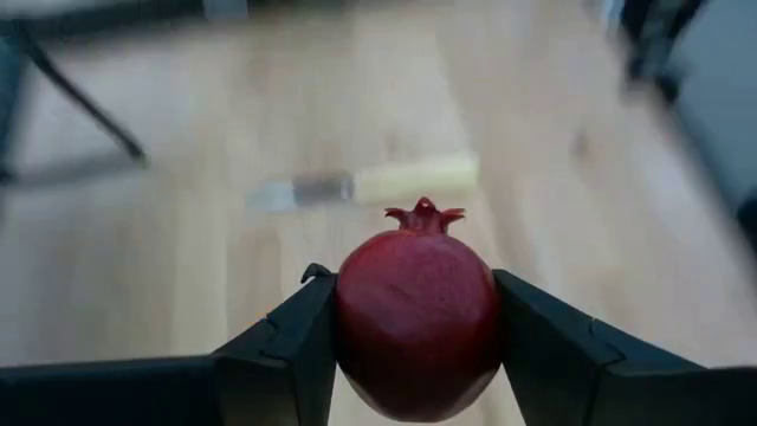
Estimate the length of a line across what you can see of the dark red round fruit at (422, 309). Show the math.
Physical span ≈ 3.7 cm
Endpoints: (336, 308), (499, 311)
Span in the image = √((499 - 336)² + (311 - 308)²) = 163 px
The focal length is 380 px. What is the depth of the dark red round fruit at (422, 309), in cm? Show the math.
Distance from the camera = focal length × physical span / span in the image = 380 × 3.7 / 163 = 8.6 cm
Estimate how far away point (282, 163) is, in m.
0.366
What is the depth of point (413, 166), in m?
0.352
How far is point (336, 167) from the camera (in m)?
0.359
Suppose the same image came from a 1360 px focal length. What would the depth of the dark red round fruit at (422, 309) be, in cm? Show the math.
Distance from the camera = focal length × physical span / span in the image = 1360 × 3.7 / 163 = 30.9 cm
